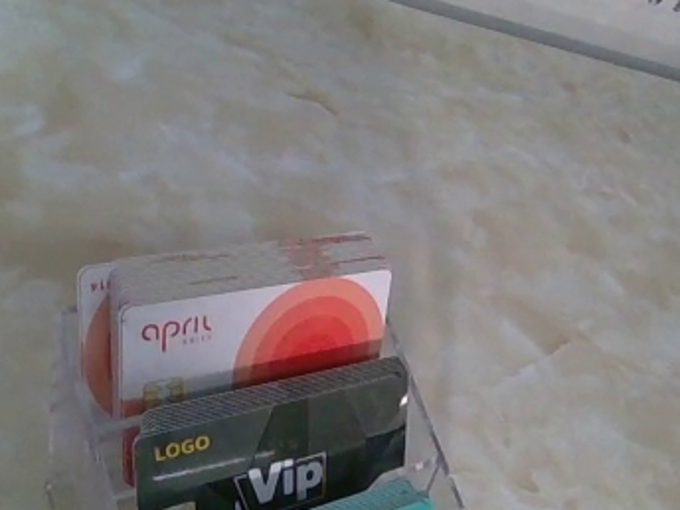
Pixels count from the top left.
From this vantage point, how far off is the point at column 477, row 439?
Estimated at 31.3 centimetres.
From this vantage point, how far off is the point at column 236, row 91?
Estimated at 39.4 centimetres.
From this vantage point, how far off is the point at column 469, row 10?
Estimated at 56.0 centimetres.
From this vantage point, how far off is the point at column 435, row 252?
Estimated at 37.6 centimetres.
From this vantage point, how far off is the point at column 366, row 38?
Estimated at 47.3 centimetres.
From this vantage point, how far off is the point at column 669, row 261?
Estimated at 45.1 centimetres.
